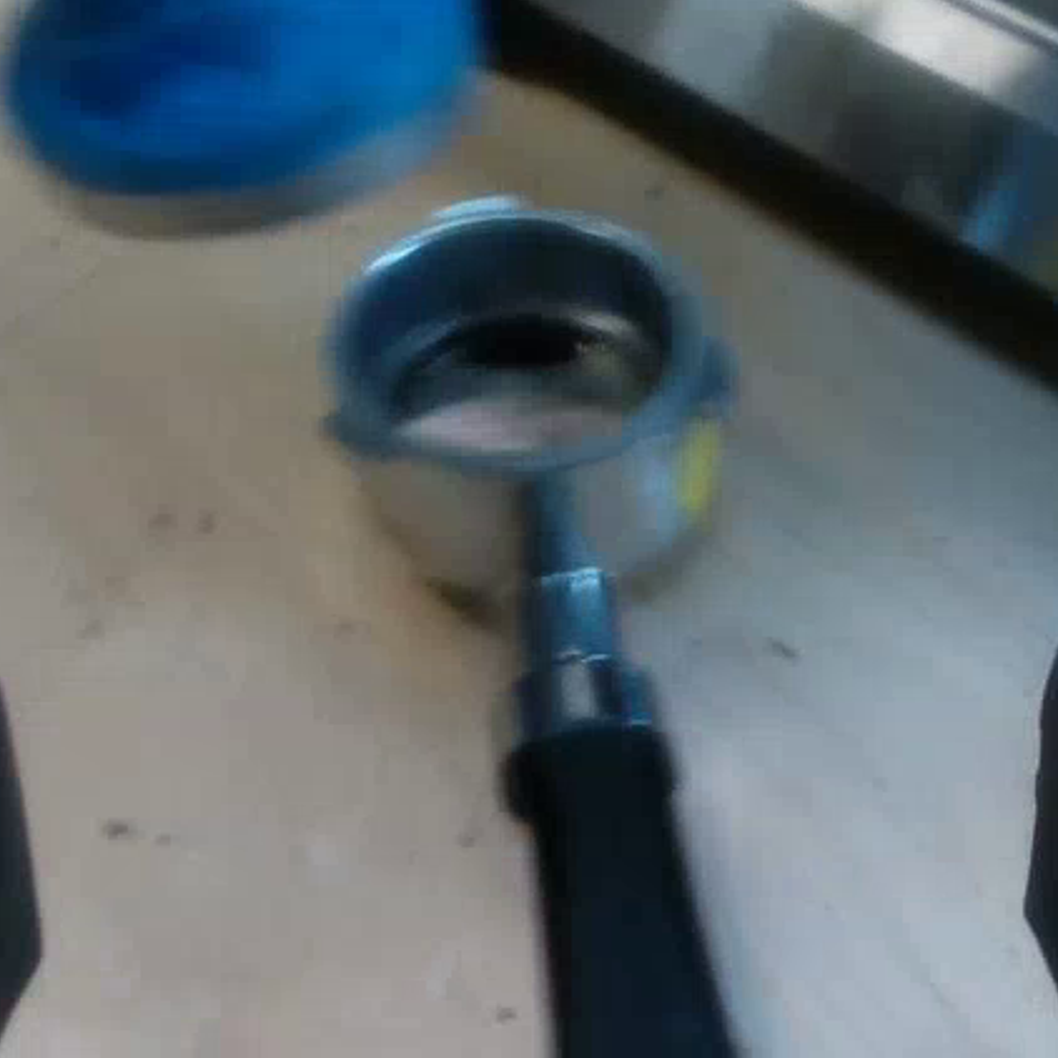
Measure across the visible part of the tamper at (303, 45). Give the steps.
Real size ≈ 4.8 cm
Edge pixels: (6, 45), (477, 45)
Size in the image = 477 − 6 = 471 px
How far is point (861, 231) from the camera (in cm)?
30.3
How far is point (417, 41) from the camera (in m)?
0.147
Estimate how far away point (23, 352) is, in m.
0.281
